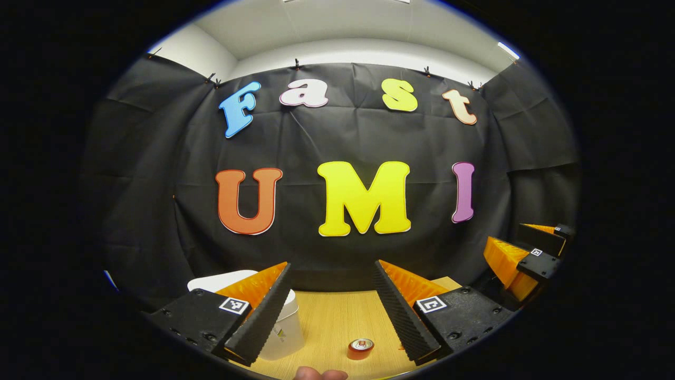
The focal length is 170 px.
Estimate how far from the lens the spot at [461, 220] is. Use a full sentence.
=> From where the picture was taken, the spot at [461, 220] is about 595 mm away.
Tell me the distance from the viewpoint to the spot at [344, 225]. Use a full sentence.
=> In this image, the depth of the spot at [344, 225] is roughly 604 mm.
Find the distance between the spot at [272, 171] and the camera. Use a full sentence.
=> The camera's distance to the spot at [272, 171] comes out to 614 mm.
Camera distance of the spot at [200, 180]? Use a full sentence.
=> The distance between the lens and the spot at [200, 180] is 596 mm.
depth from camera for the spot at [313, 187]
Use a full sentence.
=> The camera is separated from the spot at [313, 187] by 613 mm.
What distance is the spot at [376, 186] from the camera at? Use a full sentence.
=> The camera sees the spot at [376, 186] at a depth of 610 mm.
